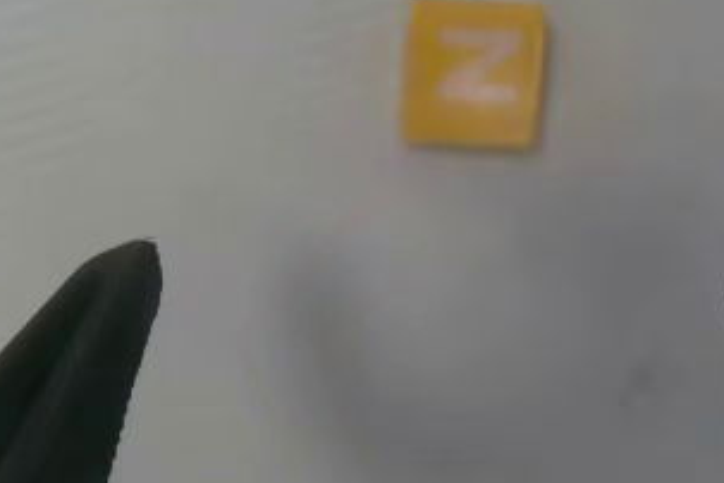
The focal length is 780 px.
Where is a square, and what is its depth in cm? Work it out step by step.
Pixel: (471, 89)
Opposite edges: (469, 144), (476, 1)
Size in the image = √((476 − 469)² + (144 − 1)²) = 143 px
True size ≈ 3.0 cm
Distance = focal length × true size ÷ size in the image = 780 × 3.0 ÷ 143 = 16.4 cm
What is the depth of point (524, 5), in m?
0.164
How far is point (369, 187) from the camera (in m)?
0.190
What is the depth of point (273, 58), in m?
0.178
